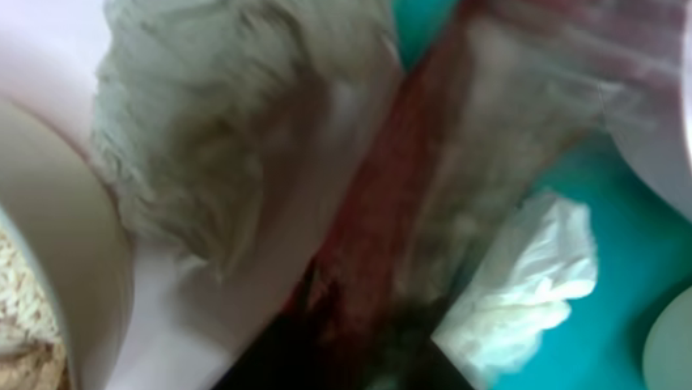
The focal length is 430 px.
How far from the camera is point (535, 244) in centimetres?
11.3

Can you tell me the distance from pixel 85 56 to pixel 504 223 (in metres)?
0.116

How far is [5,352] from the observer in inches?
3.92

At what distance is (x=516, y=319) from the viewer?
115mm

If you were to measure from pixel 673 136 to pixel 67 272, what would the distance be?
117 mm

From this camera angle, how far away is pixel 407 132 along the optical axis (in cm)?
10.5

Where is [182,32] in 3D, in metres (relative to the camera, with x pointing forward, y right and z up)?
(0.099, -0.039, 0.038)

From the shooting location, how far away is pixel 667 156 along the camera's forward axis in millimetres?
79

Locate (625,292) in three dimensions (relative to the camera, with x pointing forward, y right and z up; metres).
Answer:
(0.131, 0.087, -0.030)

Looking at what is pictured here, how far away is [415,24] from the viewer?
0.107m

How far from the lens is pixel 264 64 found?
102mm

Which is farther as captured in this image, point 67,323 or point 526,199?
point 526,199

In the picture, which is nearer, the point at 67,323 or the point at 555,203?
the point at 67,323

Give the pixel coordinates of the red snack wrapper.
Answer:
(385, 208)

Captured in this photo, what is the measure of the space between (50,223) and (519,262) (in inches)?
4.33

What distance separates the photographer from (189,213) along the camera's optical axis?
111mm

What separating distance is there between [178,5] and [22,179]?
51mm

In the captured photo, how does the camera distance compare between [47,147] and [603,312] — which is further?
[603,312]
